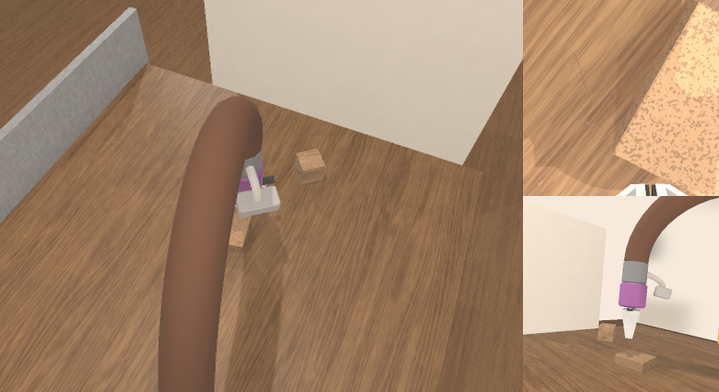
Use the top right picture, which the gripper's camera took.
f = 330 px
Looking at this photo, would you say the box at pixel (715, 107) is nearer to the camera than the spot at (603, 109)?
Yes.

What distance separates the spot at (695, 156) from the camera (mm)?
143

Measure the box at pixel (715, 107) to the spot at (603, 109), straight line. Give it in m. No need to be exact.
0.05

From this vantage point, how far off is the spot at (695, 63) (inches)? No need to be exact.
5

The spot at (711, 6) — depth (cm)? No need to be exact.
15

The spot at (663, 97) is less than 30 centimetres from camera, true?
Yes.

